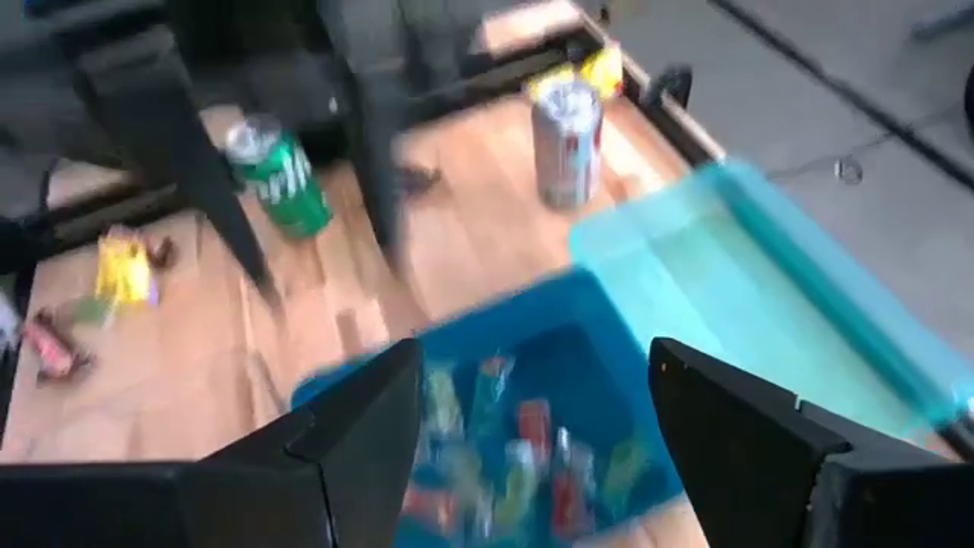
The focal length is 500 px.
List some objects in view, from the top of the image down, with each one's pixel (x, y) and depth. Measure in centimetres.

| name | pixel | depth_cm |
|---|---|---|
| yellow snack wrapper | [603, 70] | 60.5 |
| silver soda can | [566, 119] | 42.9 |
| teal plastic bin | [719, 262] | 47.0 |
| yellow snack wrapper | [125, 274] | 51.3 |
| blue plastic bin | [572, 349] | 43.7 |
| small candy bar | [60, 356] | 47.4 |
| small candy bar | [490, 381] | 42.3 |
| small candy bar | [445, 414] | 39.8 |
| small candy bar | [533, 416] | 40.0 |
| small candy bar | [629, 460] | 36.8 |
| small candy bar | [461, 463] | 38.2 |
| small candy bar | [572, 477] | 36.1 |
| small candy bar | [434, 509] | 36.5 |
| small candy bar | [513, 513] | 35.4 |
| red wrapped candy | [571, 518] | 35.3 |
| small candy bar | [480, 522] | 35.3 |

